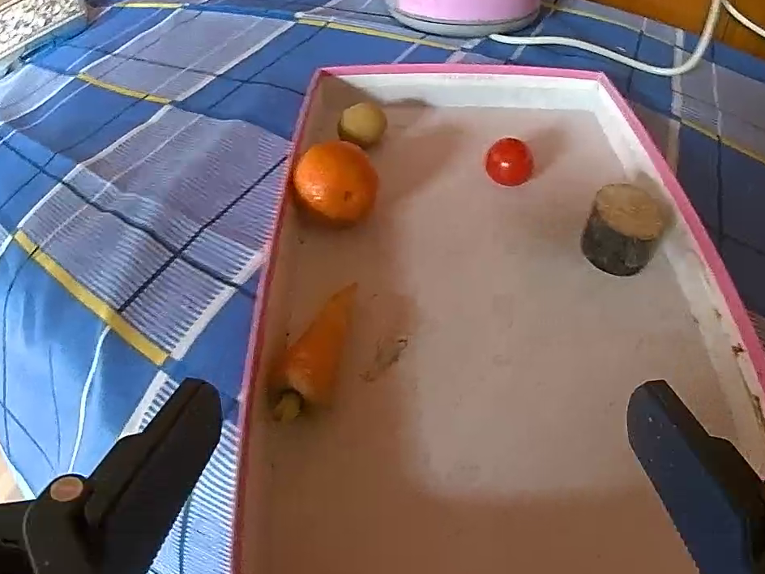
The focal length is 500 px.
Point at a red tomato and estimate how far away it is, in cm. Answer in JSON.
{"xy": [509, 160], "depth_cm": 24.8}
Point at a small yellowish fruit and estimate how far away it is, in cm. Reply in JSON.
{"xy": [363, 124], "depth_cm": 26.9}
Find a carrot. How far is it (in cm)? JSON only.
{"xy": [318, 349], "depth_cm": 17.1}
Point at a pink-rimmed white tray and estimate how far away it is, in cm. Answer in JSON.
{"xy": [695, 224], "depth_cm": 20.8}
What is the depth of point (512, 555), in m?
0.14
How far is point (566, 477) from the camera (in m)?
0.16
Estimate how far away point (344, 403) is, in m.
0.17
